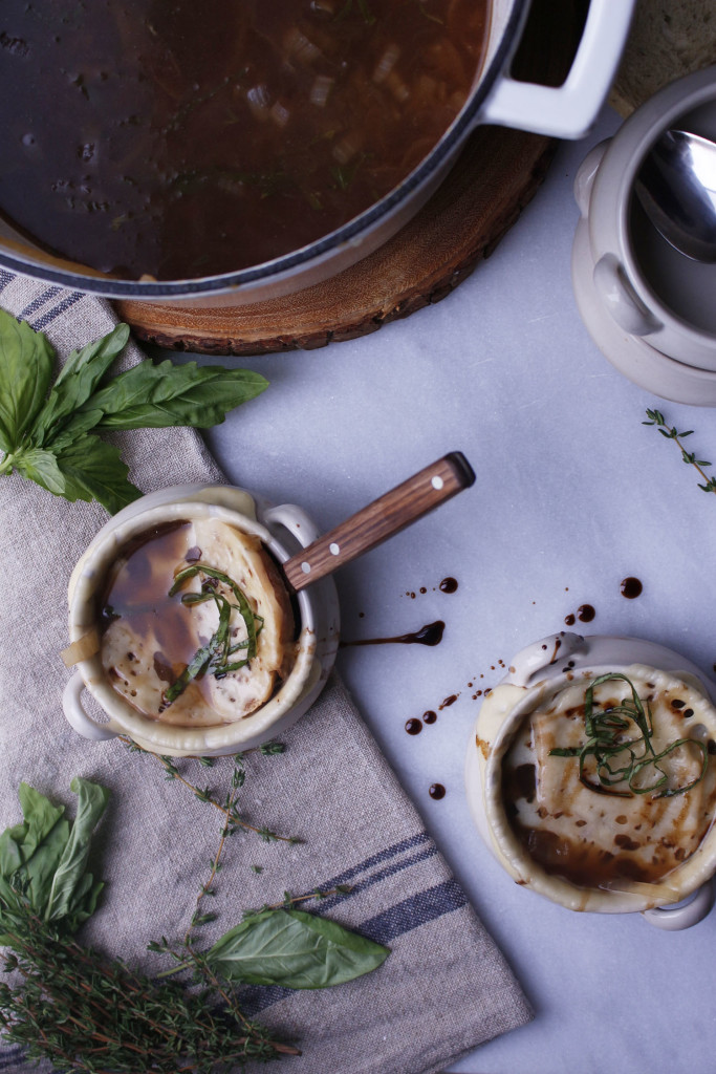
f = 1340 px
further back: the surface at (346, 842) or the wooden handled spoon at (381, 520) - the surface at (346, 842)
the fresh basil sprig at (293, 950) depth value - 630 millimeters
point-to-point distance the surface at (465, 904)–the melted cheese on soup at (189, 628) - 185 millimeters
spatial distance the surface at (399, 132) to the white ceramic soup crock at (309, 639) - 218 millimeters
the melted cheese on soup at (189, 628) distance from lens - 608 millimeters
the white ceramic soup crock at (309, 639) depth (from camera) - 594 millimeters
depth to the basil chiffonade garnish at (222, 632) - 599 millimeters
